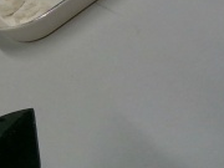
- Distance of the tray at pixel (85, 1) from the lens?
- 20.4 cm
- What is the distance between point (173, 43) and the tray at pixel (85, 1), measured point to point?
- 7.8 cm
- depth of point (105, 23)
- 19.3 cm
